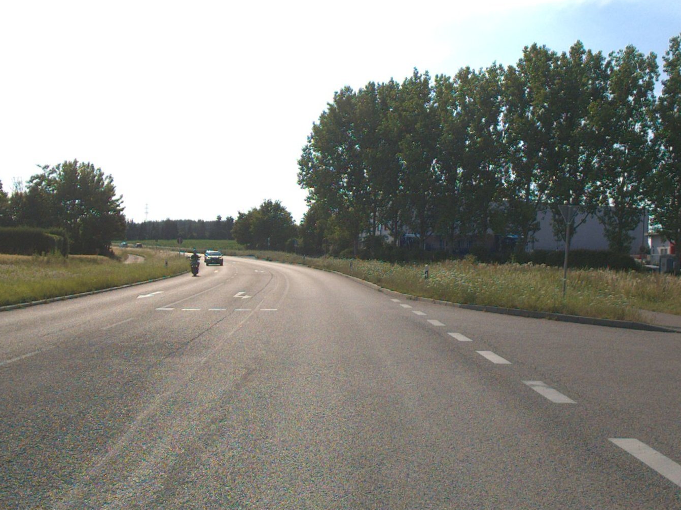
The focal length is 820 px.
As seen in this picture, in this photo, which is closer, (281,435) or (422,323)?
(281,435)

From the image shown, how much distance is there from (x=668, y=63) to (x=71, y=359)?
57026 mm

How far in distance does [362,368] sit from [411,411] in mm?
3053

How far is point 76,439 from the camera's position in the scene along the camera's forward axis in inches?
267

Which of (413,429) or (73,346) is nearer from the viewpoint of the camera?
(413,429)

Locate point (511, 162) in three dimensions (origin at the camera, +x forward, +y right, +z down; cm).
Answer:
(7135, 1491, -767)

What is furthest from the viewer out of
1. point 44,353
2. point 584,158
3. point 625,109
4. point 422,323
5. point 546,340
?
point 584,158

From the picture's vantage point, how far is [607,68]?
68.0 metres

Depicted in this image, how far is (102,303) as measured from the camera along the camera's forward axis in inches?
988

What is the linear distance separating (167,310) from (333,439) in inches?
623

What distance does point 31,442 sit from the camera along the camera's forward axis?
262 inches

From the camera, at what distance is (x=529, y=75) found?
247 ft

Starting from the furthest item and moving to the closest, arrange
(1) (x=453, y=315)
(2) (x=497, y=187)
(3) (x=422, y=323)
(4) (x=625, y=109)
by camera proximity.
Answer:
(2) (x=497, y=187)
(4) (x=625, y=109)
(1) (x=453, y=315)
(3) (x=422, y=323)

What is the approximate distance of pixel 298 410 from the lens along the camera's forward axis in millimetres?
8150

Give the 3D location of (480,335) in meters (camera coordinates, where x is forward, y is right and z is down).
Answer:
(15.57, 2.67, 1.46)

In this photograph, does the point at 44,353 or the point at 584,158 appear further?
the point at 584,158

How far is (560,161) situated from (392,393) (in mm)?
62761

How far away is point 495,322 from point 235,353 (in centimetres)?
804

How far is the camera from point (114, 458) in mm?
6224

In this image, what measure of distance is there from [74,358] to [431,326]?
7917 mm

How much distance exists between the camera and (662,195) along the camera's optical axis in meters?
57.0

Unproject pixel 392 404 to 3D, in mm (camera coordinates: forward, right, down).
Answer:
(8461, 533, 1469)

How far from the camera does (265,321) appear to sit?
1868 cm
